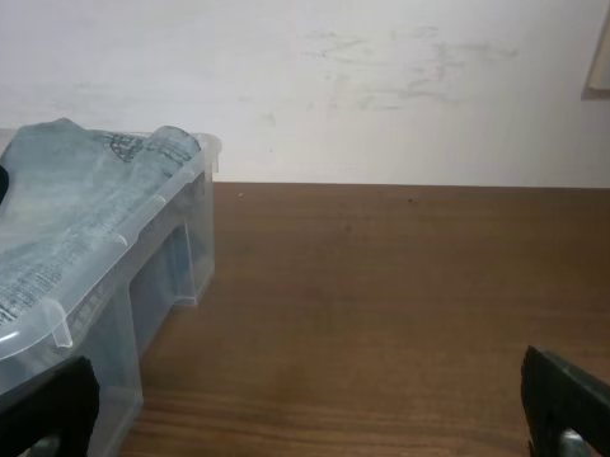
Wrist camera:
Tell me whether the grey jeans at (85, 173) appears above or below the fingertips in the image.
above

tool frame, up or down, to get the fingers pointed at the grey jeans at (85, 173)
down

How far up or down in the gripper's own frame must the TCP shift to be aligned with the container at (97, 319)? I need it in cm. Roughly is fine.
6 cm down

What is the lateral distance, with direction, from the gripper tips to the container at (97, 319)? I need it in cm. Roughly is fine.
10 cm to the left

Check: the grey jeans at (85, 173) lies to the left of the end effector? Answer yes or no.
yes

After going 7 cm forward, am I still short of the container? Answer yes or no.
yes

